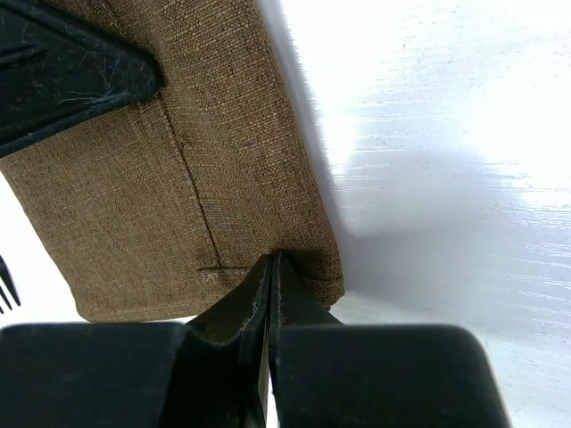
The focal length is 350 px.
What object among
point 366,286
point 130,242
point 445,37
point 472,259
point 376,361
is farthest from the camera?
point 130,242

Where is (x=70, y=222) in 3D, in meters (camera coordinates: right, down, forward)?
(-0.119, 0.003, 0.193)

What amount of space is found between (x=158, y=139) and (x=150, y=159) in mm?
11

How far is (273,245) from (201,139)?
0.050m

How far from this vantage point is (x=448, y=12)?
0.308 feet

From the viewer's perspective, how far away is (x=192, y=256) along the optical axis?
0.165 meters

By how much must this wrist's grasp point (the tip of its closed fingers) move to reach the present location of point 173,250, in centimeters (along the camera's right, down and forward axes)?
(-4.9, -0.3, 1.9)

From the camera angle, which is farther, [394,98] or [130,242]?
[130,242]

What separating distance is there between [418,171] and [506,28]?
4.4 centimetres

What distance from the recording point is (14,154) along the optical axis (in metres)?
0.186

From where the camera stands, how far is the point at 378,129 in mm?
114

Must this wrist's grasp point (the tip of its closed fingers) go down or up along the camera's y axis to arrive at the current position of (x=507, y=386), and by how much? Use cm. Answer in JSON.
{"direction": "down", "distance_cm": 4.6}

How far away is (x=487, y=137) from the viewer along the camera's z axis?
102 mm

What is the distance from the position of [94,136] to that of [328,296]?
0.125 metres

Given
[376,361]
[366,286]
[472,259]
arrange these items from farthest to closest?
[366,286]
[472,259]
[376,361]

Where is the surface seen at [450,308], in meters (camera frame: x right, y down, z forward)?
(0.060, 0.034, 0.130)

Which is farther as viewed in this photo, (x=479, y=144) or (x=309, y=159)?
(x=309, y=159)

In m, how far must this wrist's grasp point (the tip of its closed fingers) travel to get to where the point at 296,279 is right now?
0.039

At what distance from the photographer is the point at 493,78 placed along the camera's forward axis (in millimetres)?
96

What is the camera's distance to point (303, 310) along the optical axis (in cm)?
8.6

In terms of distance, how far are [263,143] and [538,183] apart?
86mm

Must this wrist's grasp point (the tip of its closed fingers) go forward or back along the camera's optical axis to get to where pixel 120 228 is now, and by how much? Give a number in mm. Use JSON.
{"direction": "forward", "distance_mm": 28}

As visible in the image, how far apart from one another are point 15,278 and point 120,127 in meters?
0.194

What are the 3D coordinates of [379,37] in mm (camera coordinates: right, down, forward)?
(27, -53, 103)

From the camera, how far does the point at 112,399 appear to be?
0.030m

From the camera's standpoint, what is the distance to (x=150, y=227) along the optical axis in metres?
0.168

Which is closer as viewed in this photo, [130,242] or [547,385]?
[547,385]
